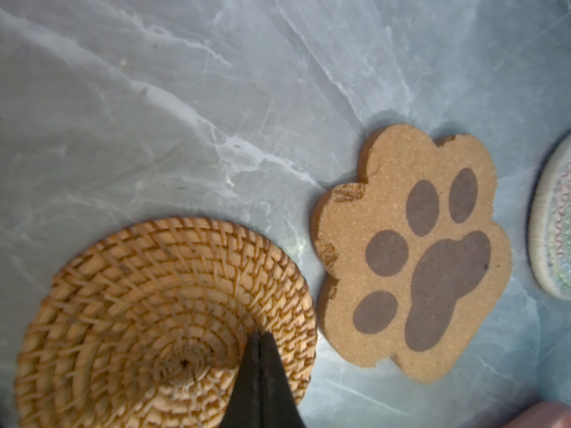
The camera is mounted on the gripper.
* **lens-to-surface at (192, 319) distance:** 8.5cm
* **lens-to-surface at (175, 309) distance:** 8.3cm
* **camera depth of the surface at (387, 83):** 11.2cm
